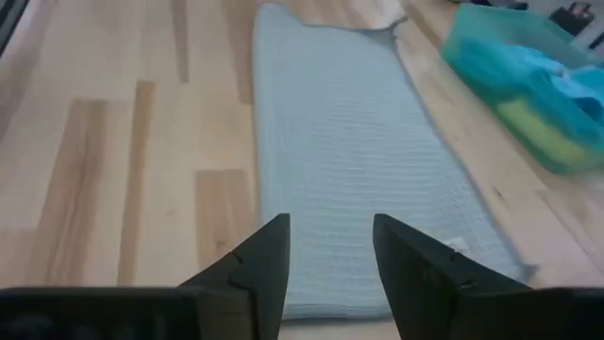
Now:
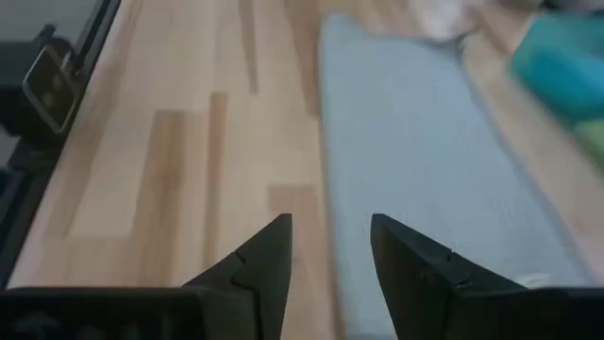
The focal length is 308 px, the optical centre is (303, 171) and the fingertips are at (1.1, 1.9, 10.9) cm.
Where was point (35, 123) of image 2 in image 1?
out of view
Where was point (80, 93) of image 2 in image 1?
out of view
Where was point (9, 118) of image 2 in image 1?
out of view
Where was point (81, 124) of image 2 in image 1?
out of view
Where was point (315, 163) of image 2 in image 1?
[247, 149]
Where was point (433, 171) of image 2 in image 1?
[366, 153]
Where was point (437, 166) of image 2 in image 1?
[369, 149]
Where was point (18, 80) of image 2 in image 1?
out of view
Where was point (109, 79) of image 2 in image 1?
[19, 68]
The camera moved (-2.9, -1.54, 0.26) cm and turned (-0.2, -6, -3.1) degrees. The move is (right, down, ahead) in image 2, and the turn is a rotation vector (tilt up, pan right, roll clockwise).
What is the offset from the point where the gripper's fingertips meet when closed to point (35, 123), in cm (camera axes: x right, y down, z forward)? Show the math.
Same point in image 1: out of view, so can't triangulate
Depth ≈ 19.3 cm
Right of the camera ≈ -17.0 cm
Down from the camera ≈ -3.1 cm
From the fingertips = (right, down, depth) - fingertips = (-17.0, -3.1, 19.3) - (1.1, 1.9, 10.9) = (-18.1, -5.0, 8.4) cm
Would the fingertips close on that exact spot? no
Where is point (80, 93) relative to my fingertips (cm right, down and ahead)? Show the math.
Same point in image 1: out of view, so can't triangulate
Depth ≈ 24.2 cm
Right of the camera ≈ -17.8 cm
Down from the camera ≈ -6.2 cm
From the fingertips = (right, down, depth) - fingertips = (-17.8, -6.2, 24.2) - (1.1, 1.9, 10.9) = (-18.9, -8.1, 13.3) cm
Would the fingertips close on that exact spot? no
